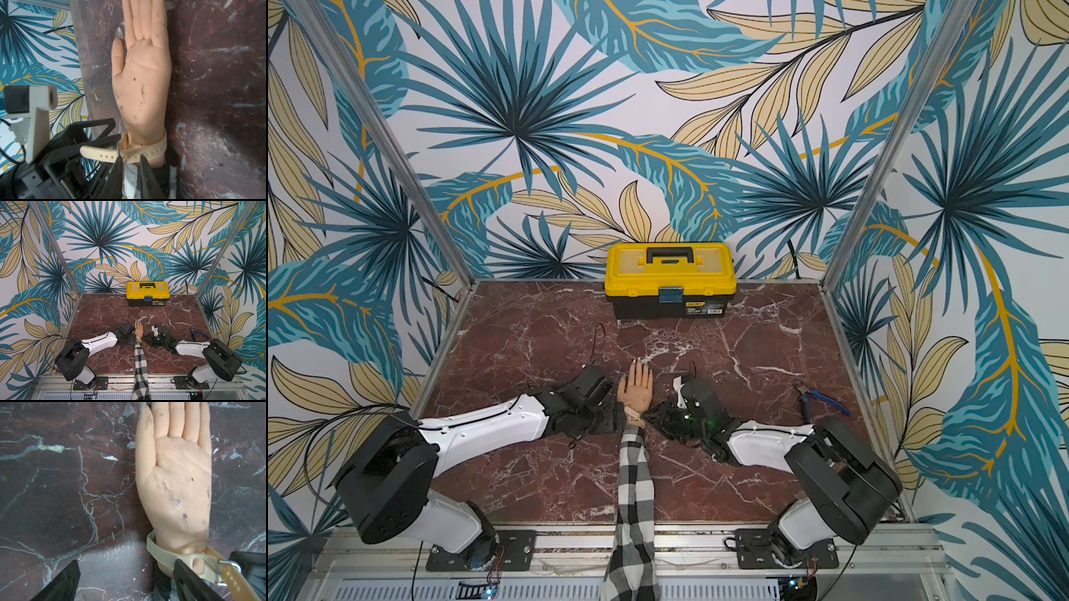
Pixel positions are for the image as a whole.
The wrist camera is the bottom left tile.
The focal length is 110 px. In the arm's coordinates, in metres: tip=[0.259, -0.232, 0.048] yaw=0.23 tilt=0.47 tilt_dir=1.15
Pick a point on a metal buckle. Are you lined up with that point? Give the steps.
Metal buckle: pixel (230, 563)
Where the gripper would land: (117, 545)
Offset right in the image ≈ 0.073 m
Offset up in the image ≈ 0.008 m (measured parallel to the ground, though from here the point appears below the landing spot)
Image right, in the arm's axes = (cos(yaw), sin(yaw)) = (cos(0.23), sin(0.23)) = (0.974, 0.228)
Image up, in the arm's axes = (-sin(yaw), cos(yaw)) = (-0.228, 0.974)
Move = offset right × image right + offset up × image up = 0.073 × (0.974, 0.228) + 0.008 × (-0.228, 0.974) = (0.069, 0.024) m
Target = tip + move = (0.259, -0.232) + (0.069, 0.024) = (0.328, -0.208) m
Length of the move = √(0.069² + 0.024²) = 0.073 m
Lined up (within 0.02 m)? 0.073 ≥ 0.02, so no
